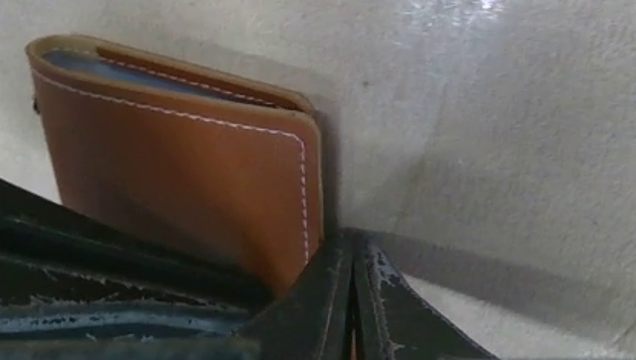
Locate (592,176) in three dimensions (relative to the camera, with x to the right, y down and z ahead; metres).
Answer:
(0.049, -0.001, 0.116)

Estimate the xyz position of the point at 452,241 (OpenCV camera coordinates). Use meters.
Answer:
(0.029, 0.013, 0.140)

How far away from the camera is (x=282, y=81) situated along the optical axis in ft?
0.461

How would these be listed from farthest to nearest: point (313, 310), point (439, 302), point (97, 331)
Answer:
1. point (439, 302)
2. point (97, 331)
3. point (313, 310)

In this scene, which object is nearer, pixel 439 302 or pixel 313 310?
pixel 313 310

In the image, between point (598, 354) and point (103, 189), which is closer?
point (598, 354)

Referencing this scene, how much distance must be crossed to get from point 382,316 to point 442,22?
53 mm

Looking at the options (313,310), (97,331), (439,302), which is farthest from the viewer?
(439,302)

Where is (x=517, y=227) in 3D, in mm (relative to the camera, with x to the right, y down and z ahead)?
(39, 9, 130)

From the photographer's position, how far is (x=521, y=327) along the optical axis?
14.3cm

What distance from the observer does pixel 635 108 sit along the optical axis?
106 millimetres

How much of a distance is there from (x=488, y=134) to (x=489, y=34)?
2.0 cm

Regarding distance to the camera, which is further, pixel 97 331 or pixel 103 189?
pixel 103 189

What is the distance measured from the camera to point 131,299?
0.413ft

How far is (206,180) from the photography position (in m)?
0.149

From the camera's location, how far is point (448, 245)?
14.1 centimetres

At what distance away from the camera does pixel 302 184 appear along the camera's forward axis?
5.54 inches

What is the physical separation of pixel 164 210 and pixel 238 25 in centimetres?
4.8

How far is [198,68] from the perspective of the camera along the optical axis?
149 mm

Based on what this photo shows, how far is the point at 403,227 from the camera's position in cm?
14.5

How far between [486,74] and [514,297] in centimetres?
5.1

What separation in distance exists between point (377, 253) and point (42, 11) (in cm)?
10.5
